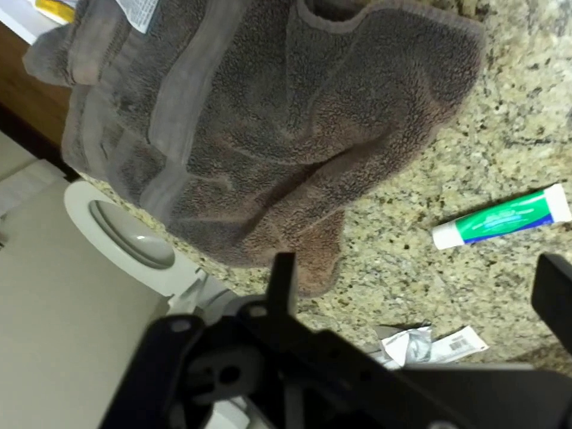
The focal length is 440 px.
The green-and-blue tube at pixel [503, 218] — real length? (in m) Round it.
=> Around 0.12 meters
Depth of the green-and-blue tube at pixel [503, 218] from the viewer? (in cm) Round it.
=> Around 40 centimeters
